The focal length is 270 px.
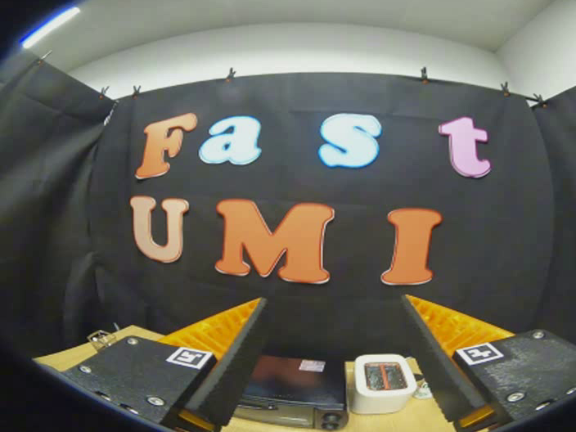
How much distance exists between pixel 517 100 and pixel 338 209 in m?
0.84

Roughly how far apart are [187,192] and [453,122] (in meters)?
0.88

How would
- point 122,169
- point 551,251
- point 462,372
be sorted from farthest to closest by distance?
point 122,169, point 551,251, point 462,372

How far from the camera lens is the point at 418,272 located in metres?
0.69

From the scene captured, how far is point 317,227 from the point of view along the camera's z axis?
73.1cm

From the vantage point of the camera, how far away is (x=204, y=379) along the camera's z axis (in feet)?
0.24

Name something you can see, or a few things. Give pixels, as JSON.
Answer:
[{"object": "dark toaster oven", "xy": [294, 390]}, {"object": "small white pop-up toaster", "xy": [383, 383]}, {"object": "light wooden table", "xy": [393, 431]}]

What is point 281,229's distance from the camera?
0.75m

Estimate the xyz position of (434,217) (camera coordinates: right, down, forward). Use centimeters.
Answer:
(41.0, 0.6, 67.4)

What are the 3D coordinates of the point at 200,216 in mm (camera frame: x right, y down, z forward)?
(-277, 3, 811)

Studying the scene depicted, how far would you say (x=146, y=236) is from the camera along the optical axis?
86.6 cm

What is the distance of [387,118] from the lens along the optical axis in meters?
0.69

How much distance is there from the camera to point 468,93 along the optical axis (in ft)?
2.15

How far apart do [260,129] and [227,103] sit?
0.17 metres

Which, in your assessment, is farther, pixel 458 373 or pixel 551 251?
pixel 551 251

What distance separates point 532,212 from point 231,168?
3.261 feet

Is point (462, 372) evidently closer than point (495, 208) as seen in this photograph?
Yes

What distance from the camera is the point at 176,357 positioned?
0.254ft
